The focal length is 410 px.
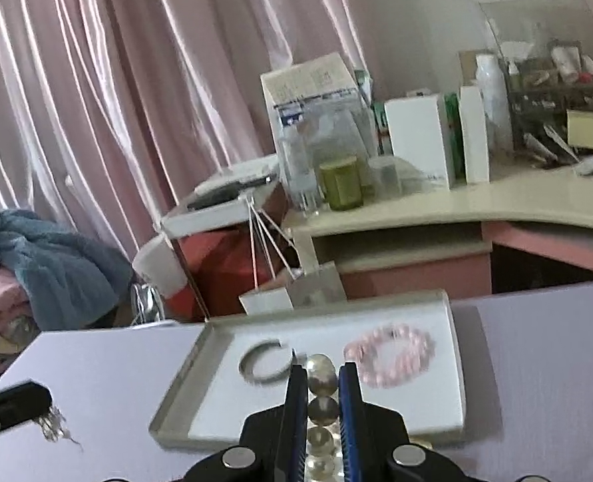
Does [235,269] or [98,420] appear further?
[235,269]

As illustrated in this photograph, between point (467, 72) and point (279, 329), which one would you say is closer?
point (279, 329)

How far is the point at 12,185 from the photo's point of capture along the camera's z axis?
4.181 ft

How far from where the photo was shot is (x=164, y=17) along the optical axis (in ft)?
3.285

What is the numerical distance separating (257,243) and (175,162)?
0.510 meters

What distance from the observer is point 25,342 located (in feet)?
3.146

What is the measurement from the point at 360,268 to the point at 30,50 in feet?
4.285

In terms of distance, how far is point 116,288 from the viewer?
127.3 cm

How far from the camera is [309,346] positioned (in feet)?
1.472

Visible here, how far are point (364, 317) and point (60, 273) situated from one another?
3.181 ft

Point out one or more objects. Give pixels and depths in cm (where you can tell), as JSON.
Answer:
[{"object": "cluttered curved desk", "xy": [524, 214], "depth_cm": 62.5}, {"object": "tray", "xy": [185, 381], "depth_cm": 43.1}, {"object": "white pearl bracelet", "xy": [322, 408]}]

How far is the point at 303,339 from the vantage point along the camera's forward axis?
0.462 meters

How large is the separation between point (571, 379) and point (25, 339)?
1224 millimetres

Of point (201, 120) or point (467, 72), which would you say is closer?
point (467, 72)

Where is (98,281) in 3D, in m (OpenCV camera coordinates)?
(-0.631, 0.117, 1.198)

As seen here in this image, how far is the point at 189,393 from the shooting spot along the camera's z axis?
1.388ft

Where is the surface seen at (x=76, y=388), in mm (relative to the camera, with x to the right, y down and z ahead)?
(-317, 202, 498)

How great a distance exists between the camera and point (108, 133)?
44.28 inches
